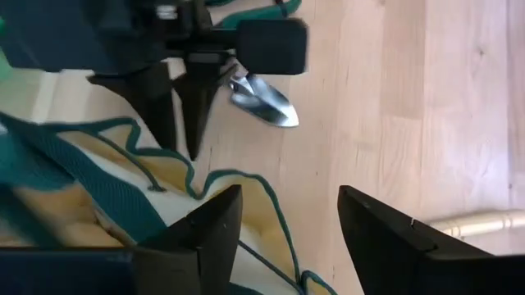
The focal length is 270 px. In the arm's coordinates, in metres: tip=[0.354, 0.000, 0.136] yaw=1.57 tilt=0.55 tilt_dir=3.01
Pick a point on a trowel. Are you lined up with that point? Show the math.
Trowel: pixel (264, 101)
Going straight down, the gripper lands at: (264, 200)
Offset right in the image ~ -0.001 m
Offset up in the image ~ 0.096 m
Image right, in the arm's axes = (cos(yaw), sin(yaw)) = (cos(1.57), sin(1.57)) = (0.001, 1.000)
Image up, in the arm's axes = (-sin(yaw), cos(yaw)) = (-1.000, 0.001)
Move = offset right * image right + offset up * image up = -0.001 * (0.001, 1.000) + 0.096 * (-1.000, 0.001) = (-0.096, -0.001) m
Goal = tip + move = (0.354, 0.000) + (-0.096, -0.001) = (0.258, -0.001) m
Distance to move = sqrt((-0.096)**2 + (-0.001)**2) = 0.096 m
Lined up (within 0.02 m)? 0.096 >= 0.02, so no
